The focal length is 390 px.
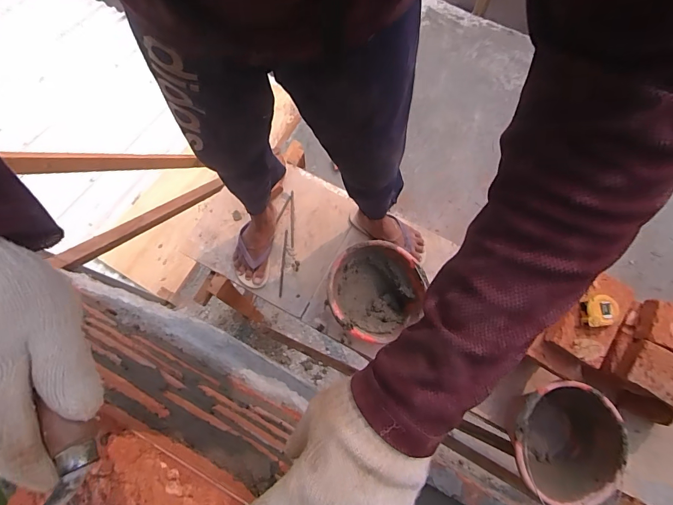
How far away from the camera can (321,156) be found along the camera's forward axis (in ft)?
8.435

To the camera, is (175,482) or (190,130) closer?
(175,482)

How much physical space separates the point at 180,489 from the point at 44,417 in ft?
0.421

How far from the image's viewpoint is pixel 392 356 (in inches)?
9.93

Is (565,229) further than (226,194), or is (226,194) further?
(226,194)

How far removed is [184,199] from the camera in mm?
1634

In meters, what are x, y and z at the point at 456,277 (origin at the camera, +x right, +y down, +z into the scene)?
(0.074, 0.015, 0.239)

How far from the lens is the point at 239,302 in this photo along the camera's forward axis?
60.76 inches

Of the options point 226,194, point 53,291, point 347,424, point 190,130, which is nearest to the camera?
point 53,291

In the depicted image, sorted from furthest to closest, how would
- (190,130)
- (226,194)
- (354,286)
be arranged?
(226,194) > (354,286) > (190,130)

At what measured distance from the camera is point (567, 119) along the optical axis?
193 mm

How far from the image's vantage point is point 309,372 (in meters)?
2.163

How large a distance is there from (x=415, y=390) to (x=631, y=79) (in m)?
0.193

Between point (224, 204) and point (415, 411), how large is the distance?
1.035 m

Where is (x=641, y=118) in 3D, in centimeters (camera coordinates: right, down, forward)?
(13.6, -6.0, 17.2)

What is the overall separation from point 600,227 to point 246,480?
33.5 centimetres

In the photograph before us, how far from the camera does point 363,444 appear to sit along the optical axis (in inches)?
9.80

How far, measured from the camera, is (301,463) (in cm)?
26.0

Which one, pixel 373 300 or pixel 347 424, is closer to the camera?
pixel 347 424

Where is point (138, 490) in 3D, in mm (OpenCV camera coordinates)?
(-152, 183, 301)

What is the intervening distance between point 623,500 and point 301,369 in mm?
1500

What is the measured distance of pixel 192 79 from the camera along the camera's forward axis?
0.502 m

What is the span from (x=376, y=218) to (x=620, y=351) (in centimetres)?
63.2
